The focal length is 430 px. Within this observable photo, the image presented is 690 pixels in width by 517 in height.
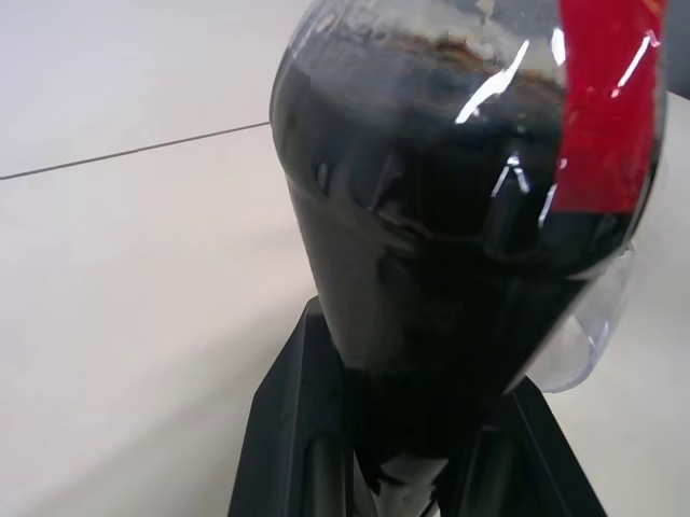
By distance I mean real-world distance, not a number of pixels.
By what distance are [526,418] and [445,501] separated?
0.018m

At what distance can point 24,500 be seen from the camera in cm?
12.3

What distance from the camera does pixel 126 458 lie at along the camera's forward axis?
0.443ft

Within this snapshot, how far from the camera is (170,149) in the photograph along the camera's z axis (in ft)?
0.825

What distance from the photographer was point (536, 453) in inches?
2.39

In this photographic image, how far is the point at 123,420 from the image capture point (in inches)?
5.62

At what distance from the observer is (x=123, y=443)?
5.43 inches

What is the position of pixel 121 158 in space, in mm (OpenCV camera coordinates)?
(-125, -58, 237)

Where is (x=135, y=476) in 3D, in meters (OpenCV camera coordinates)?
(-0.065, 0.068, 0.132)

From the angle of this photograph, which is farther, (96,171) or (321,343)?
(96,171)

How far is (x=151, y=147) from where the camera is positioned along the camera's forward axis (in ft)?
0.820

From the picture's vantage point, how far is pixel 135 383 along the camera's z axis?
0.152 meters

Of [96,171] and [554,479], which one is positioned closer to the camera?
[554,479]

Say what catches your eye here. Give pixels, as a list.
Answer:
- red label [605,120]

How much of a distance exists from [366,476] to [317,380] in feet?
0.067

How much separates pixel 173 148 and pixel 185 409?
0.166m

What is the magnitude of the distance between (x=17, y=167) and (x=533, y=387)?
25.7cm
